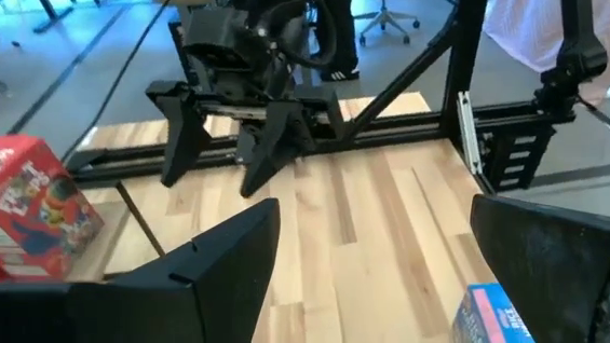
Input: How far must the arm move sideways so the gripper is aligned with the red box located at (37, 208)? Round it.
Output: Left by 28cm.
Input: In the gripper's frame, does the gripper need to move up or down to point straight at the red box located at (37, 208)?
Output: Down.
